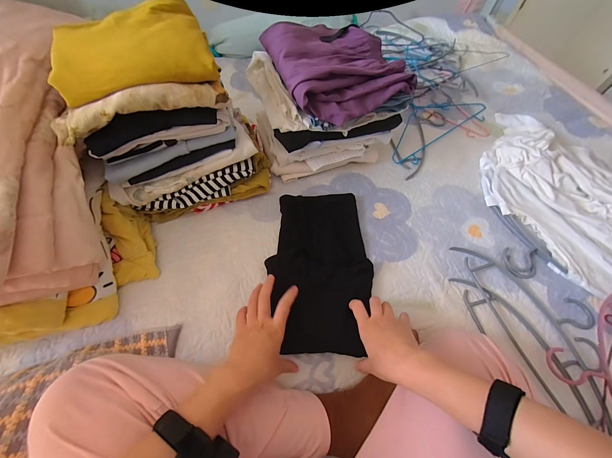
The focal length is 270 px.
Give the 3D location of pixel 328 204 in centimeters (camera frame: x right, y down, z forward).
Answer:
(4.9, -5.3, 57.6)

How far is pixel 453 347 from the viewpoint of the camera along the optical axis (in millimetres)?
390

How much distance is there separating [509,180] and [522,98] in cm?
36.4

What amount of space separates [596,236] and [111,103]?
931mm

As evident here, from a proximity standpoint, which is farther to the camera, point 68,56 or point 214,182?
point 214,182

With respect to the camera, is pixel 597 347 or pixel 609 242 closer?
pixel 597 347

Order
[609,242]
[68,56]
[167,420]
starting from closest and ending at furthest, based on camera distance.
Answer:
1. [167,420]
2. [68,56]
3. [609,242]

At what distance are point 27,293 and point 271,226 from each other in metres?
0.391

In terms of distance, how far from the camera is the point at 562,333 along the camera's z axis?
481mm

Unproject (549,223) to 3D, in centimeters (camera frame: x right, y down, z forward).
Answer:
(54.4, -1.2, 59.2)

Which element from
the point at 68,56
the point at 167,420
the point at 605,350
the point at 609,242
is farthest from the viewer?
the point at 609,242

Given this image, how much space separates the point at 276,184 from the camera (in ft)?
2.068

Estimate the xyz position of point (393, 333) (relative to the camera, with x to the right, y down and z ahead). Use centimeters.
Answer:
(12.2, 14.6, 37.2)

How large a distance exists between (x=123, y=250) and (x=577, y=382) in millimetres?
810

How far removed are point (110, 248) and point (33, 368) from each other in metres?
0.199

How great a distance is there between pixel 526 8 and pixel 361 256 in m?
2.258

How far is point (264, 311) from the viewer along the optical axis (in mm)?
409

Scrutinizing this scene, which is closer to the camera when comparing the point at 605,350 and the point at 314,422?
the point at 314,422

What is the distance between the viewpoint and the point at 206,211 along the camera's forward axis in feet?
1.930

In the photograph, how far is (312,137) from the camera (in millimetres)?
534

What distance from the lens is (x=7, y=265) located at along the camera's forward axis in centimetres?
33.0

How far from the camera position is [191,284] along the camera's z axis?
501 mm

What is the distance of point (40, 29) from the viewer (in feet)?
1.632
